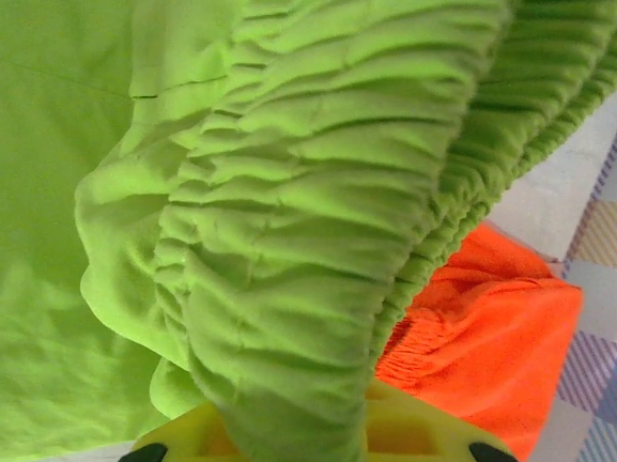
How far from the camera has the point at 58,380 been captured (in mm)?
254

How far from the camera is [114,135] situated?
0.839 ft

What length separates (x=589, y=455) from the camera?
1.515 feet

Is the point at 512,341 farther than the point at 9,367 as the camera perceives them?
Yes

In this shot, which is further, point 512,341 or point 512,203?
point 512,203

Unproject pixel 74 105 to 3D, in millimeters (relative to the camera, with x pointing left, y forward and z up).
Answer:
(138, 247, 74)

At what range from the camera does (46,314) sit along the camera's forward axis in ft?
0.818

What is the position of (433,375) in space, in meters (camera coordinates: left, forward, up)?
(-0.094, 0.312, -0.109)

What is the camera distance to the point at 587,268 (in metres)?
0.541

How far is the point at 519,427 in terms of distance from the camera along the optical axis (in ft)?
1.258

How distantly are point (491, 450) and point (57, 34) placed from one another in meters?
0.287

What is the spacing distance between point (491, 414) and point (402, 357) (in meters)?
0.136

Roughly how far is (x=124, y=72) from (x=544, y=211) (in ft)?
1.497

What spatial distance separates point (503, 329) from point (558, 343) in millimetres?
111

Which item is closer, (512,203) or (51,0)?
(51,0)

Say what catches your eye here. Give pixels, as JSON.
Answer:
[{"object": "gathered elastic waistband", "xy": [292, 195]}]

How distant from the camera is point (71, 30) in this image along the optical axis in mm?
243

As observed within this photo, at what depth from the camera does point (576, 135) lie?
49.1 centimetres
